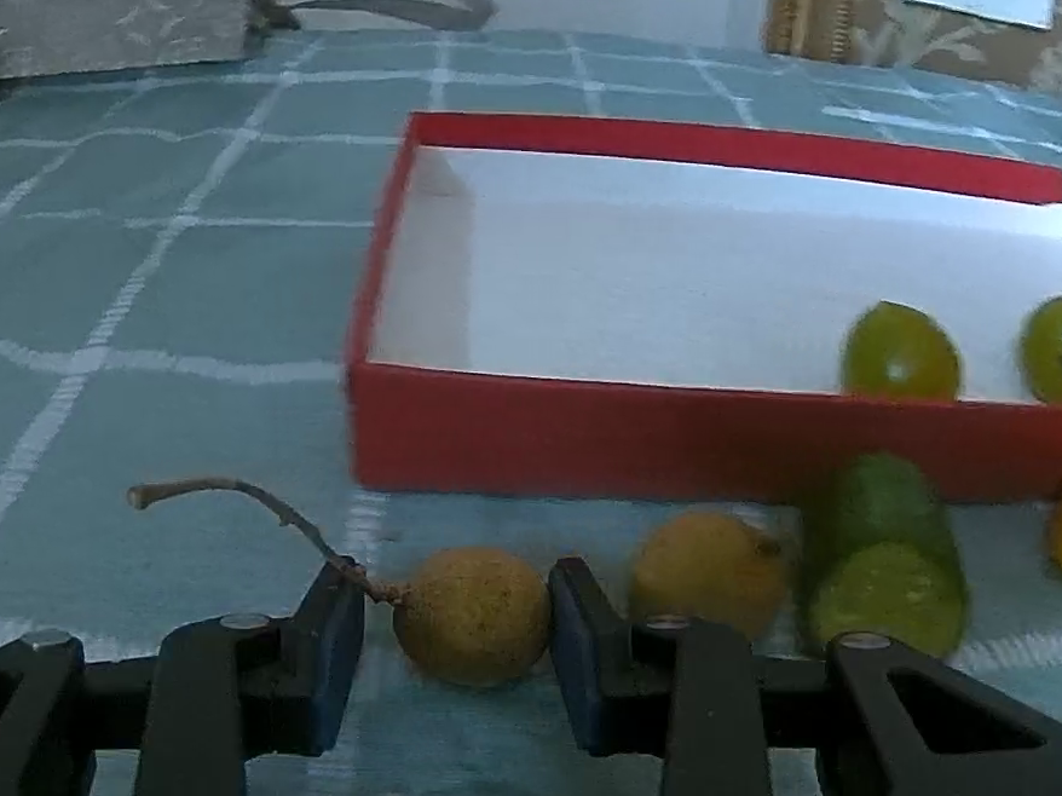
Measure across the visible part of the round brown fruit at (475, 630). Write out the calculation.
Physical size ≈ 2.5 cm
Opposite edges: (441, 549), (498, 685)
Size in the image = √((498 - 441)² + (685 - 549)²) = 147 px
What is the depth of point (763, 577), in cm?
15.6
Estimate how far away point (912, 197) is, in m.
0.353
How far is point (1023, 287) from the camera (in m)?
0.309
